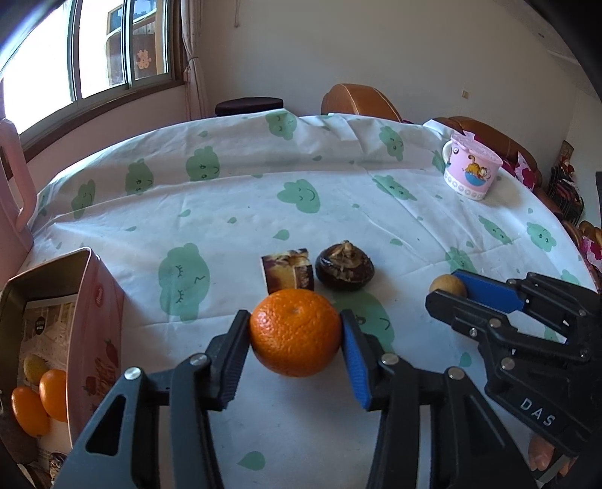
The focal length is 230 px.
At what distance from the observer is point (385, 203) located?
9.40 inches

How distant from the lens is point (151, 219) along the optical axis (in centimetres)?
20.5

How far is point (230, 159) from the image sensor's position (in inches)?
10.30

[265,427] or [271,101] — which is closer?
[265,427]

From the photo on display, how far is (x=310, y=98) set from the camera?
190.6cm

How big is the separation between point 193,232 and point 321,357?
0.513 ft

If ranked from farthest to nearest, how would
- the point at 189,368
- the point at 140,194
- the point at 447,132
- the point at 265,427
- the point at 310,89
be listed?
the point at 310,89 → the point at 447,132 → the point at 140,194 → the point at 265,427 → the point at 189,368

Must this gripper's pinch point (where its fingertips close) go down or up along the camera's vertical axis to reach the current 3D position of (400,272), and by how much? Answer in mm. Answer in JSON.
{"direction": "up", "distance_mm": 22}

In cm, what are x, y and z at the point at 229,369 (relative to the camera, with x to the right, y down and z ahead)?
(-2.4, 4.2, 7.7)

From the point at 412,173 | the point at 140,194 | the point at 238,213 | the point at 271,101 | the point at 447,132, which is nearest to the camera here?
the point at 238,213

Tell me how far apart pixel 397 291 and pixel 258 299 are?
0.10 metres

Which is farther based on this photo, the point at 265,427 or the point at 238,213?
the point at 238,213

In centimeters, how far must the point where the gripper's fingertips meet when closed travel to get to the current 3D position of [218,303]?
5.3

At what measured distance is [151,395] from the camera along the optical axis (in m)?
0.06

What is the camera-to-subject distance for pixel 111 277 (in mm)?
131

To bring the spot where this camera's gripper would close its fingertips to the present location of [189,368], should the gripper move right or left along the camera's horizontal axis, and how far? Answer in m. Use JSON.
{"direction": "left", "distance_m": 0.038}

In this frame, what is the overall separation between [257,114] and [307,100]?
214.4cm

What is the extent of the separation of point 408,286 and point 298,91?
237.4 centimetres

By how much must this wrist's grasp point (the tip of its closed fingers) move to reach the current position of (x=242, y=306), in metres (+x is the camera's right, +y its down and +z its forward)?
(-0.034, -0.003, 0.016)

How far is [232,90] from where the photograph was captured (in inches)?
70.71

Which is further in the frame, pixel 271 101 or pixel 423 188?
pixel 271 101

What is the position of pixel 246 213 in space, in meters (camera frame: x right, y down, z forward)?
(-0.046, -0.043, 0.215)

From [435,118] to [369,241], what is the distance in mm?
2721

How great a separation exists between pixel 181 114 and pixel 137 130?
626mm

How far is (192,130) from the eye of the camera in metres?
0.26

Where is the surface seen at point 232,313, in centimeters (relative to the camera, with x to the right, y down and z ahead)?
(-4.0, 3.6, 14.2)

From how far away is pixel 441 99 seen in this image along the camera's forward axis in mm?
1681
